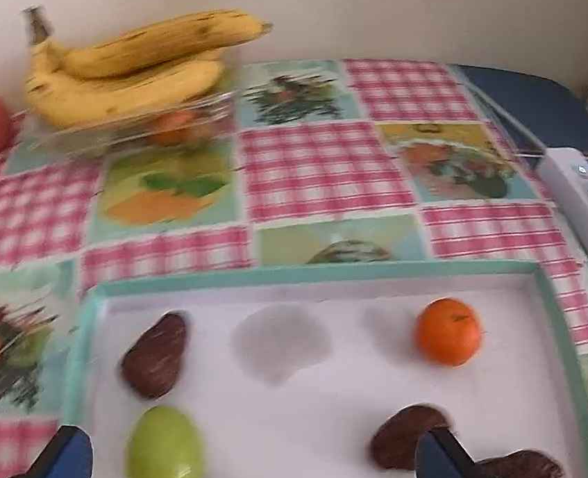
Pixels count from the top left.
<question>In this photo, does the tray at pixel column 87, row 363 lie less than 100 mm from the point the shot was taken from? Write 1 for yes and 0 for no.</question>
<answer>0</answer>
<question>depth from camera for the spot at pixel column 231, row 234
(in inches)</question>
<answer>about 11.2 in</answer>
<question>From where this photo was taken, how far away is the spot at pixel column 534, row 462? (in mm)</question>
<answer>about 167 mm</answer>
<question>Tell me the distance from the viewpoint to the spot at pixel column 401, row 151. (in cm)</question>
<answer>about 35.0 cm</answer>
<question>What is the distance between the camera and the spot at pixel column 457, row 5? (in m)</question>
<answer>about 0.418 m</answer>
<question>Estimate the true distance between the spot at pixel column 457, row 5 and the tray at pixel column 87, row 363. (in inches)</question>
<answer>about 19.9 in</answer>
